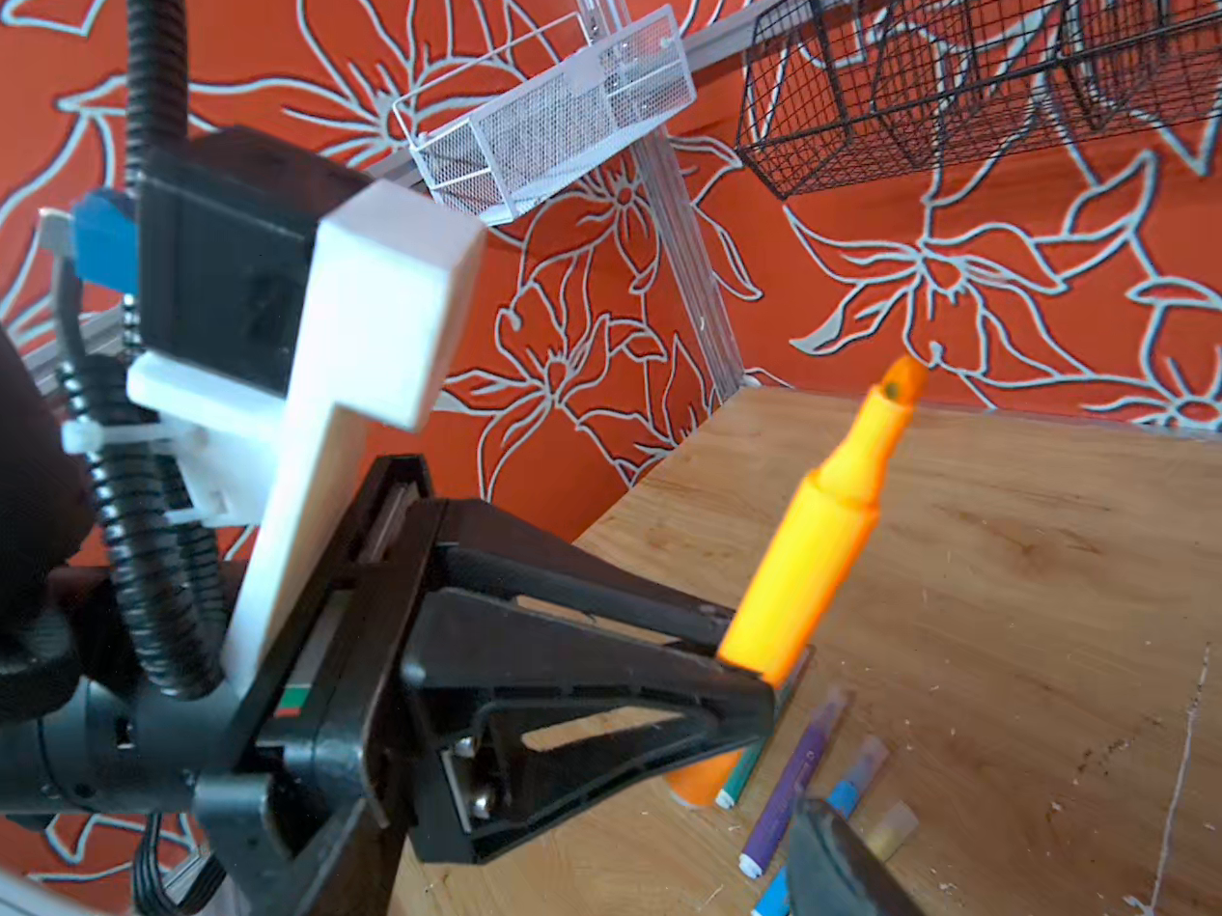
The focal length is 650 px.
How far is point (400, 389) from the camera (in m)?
0.10
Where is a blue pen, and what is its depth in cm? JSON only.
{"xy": [871, 753], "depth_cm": 42.4}
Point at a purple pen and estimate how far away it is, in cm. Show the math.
Location: (768, 833)
Opposite edges: (747, 876), (837, 689)
Span in the image = √((837 - 747)² + (876 - 689)²) = 208 px
True span ≈ 13.7 cm
Depth = focal length · true span / span in the image = 650 · 13.7 / 208 = 42.8 cm
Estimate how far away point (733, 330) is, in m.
0.90
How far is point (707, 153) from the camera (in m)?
0.77
